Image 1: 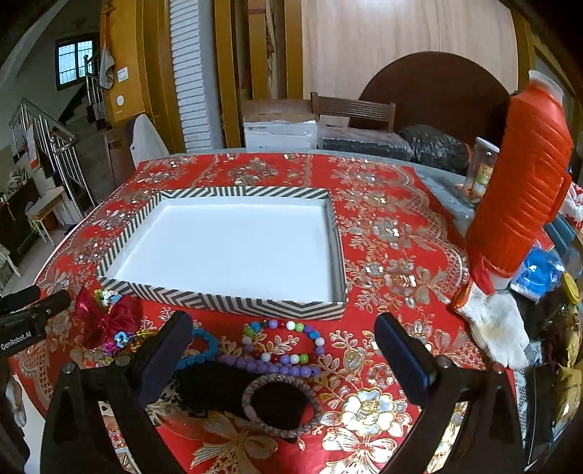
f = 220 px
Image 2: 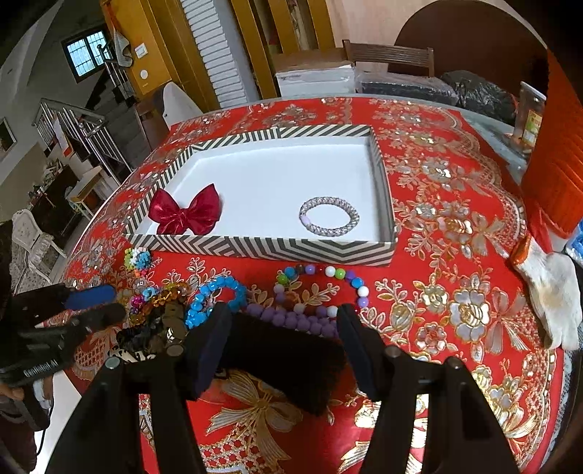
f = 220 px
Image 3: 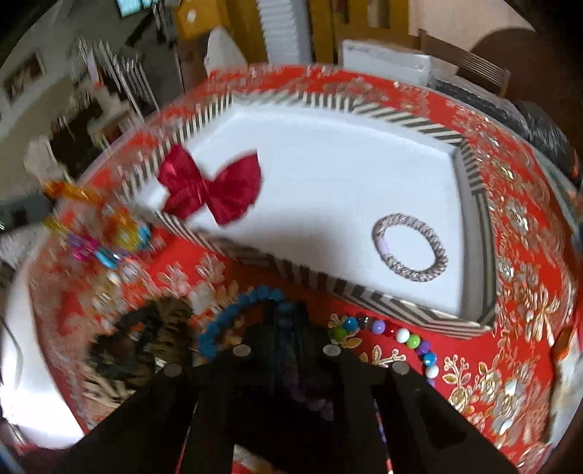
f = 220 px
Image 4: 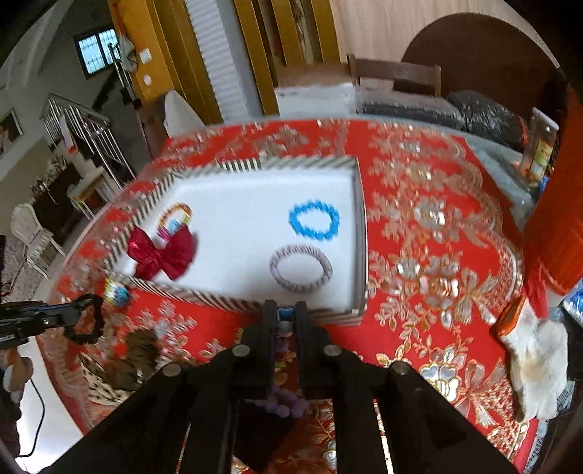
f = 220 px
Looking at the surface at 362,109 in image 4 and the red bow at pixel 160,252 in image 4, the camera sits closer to the red bow at pixel 160,252 in image 4.
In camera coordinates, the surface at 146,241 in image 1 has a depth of 13.1 inches.
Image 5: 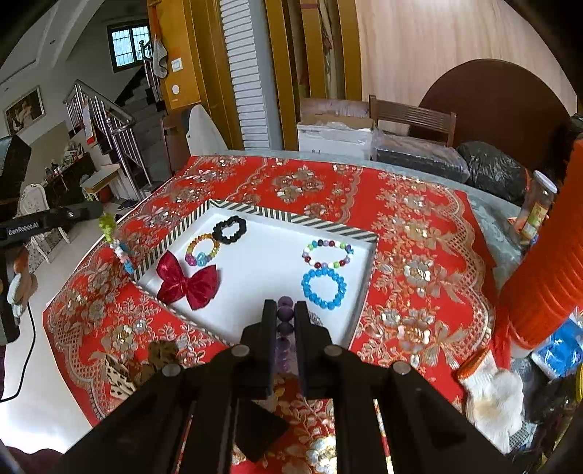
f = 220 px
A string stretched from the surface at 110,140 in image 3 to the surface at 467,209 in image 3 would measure 135.0 inches.
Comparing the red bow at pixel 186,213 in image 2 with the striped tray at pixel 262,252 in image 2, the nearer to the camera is the striped tray.
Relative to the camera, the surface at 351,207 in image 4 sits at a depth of 10.6 inches.
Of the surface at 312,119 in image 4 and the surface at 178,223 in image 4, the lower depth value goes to the surface at 178,223 in image 4.
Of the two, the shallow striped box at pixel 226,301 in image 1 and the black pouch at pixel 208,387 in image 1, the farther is the shallow striped box.
